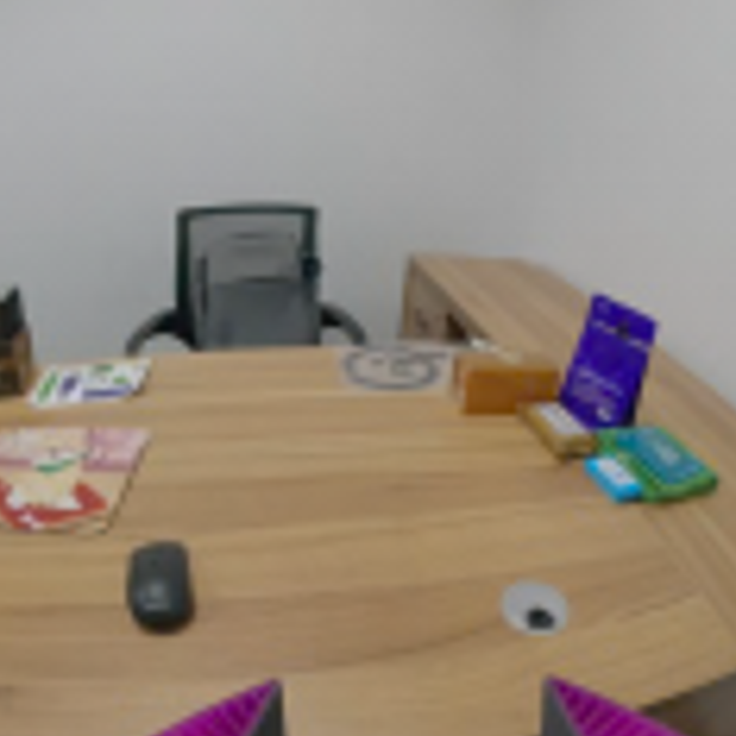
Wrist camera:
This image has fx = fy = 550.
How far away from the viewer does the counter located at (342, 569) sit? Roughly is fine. Close to 20 inches.
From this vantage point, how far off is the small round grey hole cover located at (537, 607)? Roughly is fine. Somewhere near 18 inches.
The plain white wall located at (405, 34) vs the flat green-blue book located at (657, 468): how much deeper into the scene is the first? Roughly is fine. By about 42 inches.
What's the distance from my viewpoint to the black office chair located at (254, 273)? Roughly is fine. 59 inches.
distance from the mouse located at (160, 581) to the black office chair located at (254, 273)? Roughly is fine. They're about 46 inches apart.
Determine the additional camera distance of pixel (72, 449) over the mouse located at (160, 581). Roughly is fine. by 9 inches
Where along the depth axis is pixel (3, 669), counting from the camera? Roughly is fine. Its depth is about 14 inches.
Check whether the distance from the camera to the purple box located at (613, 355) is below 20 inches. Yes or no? no
